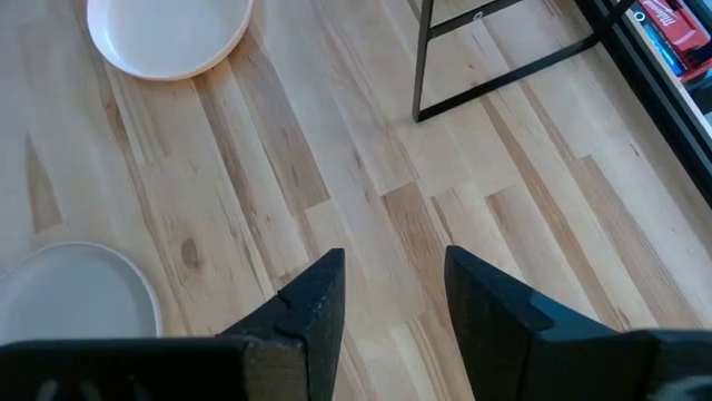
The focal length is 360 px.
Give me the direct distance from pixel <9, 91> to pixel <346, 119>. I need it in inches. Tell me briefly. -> The direct distance between pixel <9, 91> and pixel <346, 119> works out to 15.3 in.
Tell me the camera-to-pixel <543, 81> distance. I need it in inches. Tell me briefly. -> The distance from the camera to pixel <543, 81> is 14.5 in.
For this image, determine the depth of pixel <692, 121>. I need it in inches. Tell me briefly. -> Seen from the camera, pixel <692, 121> lies at a depth of 13.0 in.
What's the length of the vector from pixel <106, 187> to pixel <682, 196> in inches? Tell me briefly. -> Between pixel <106, 187> and pixel <682, 196>, the distance is 22.7 in.
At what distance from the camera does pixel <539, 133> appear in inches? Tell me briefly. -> Pixel <539, 133> appears at a camera distance of 14.1 in.
